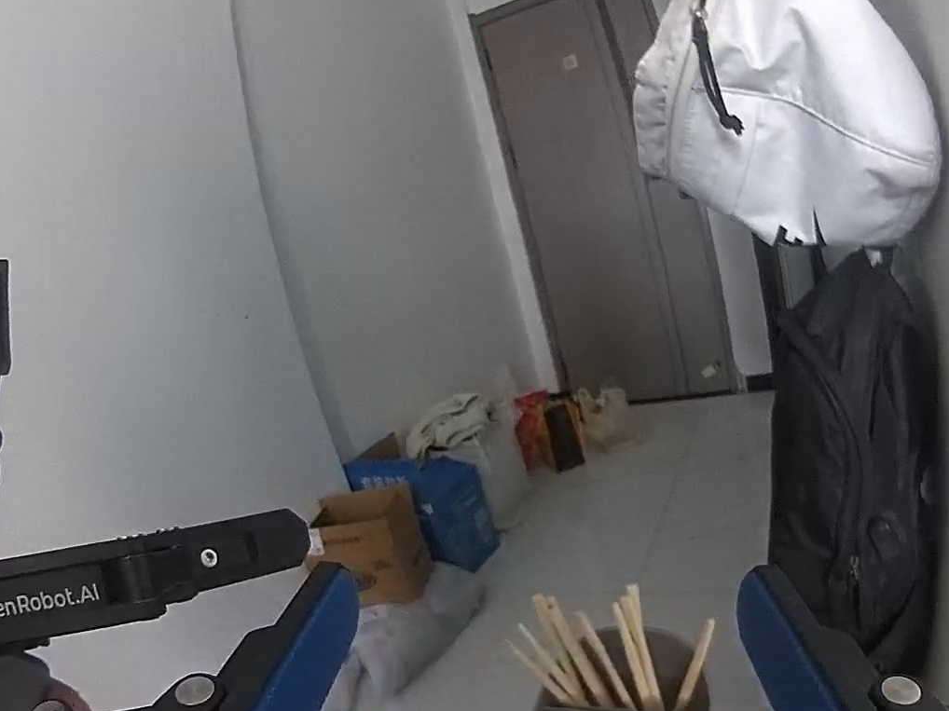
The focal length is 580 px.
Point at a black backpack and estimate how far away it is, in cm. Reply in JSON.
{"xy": [853, 530], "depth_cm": 41.6}
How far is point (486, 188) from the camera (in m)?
2.46
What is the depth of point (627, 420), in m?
2.22
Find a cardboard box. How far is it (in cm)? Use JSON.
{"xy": [361, 530], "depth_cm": 121.0}
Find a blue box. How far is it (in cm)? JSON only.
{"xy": [454, 513], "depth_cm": 150.3}
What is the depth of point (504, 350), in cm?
248.6
